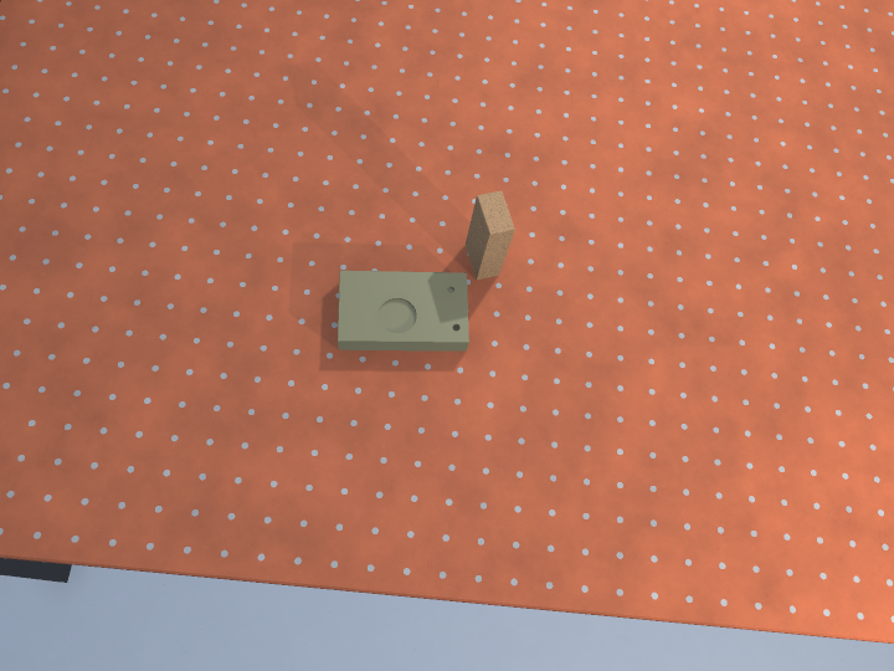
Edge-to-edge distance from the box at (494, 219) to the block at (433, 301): 1.4 centimeters
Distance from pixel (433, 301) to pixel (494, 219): 10.6 centimeters
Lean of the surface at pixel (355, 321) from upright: 90°
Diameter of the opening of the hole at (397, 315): 3.8 centimeters
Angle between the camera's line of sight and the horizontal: 68°
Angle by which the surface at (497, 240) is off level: 90°
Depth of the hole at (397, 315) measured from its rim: 0.4 centimeters
